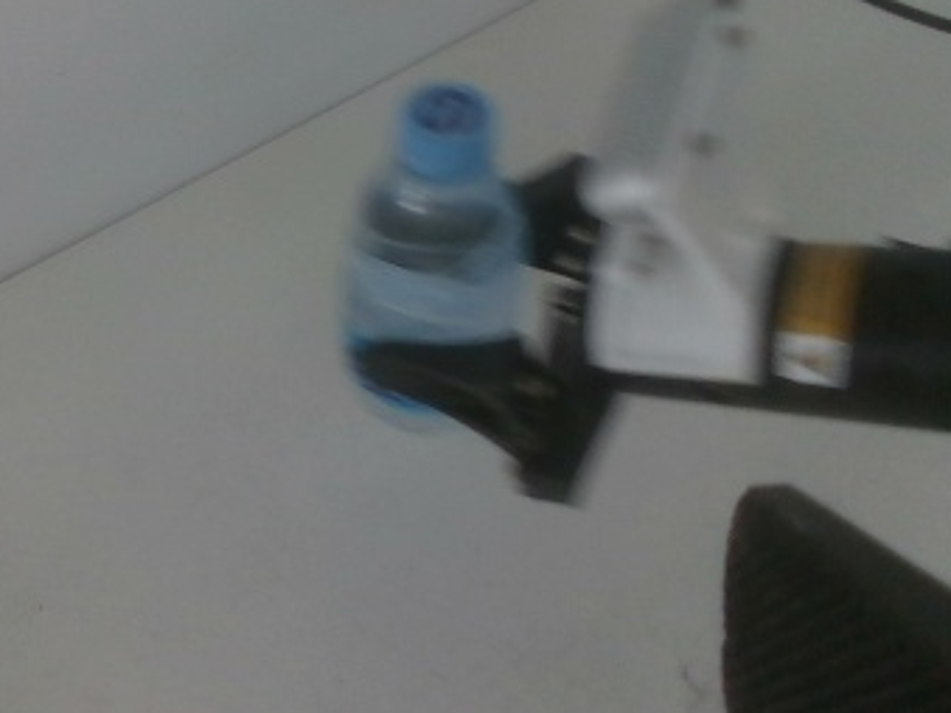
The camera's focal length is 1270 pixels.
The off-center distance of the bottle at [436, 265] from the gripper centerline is 4.3cm to the right.
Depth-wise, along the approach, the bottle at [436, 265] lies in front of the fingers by 28.5cm.
